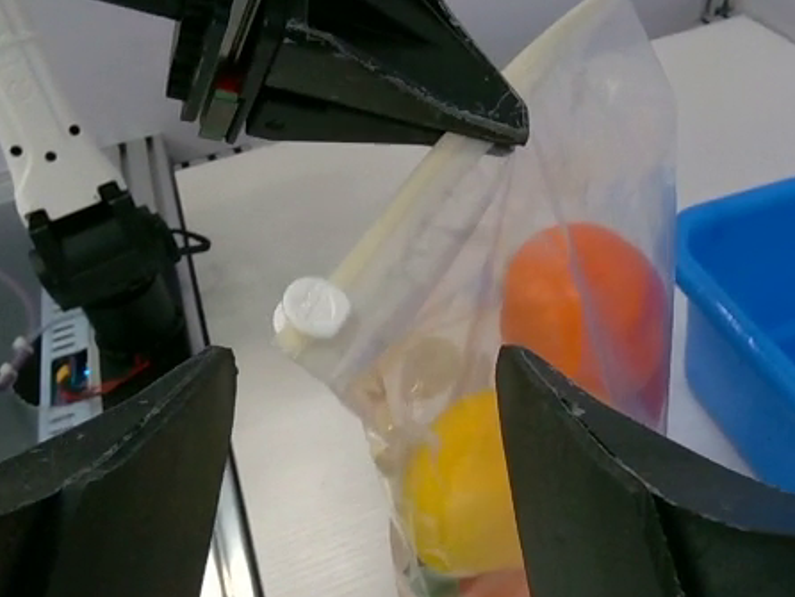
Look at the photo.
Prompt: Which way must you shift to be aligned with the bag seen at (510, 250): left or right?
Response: right

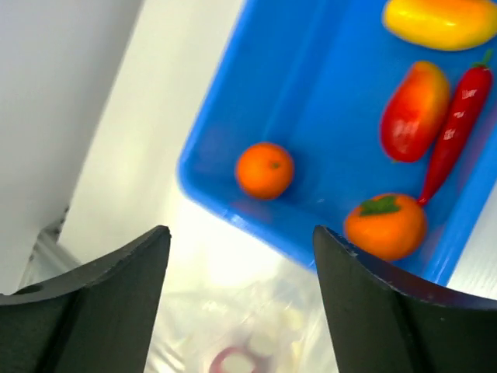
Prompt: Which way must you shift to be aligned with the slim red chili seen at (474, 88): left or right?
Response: right

